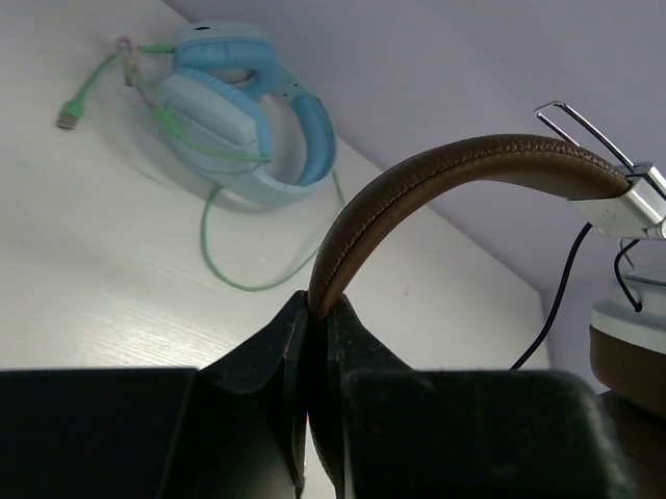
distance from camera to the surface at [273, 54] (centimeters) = 42.3
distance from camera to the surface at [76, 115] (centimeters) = 35.6
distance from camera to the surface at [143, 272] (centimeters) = 35.5
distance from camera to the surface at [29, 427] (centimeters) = 3.2
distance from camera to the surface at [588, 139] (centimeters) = 55.1
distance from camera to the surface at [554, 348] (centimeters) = 86.6
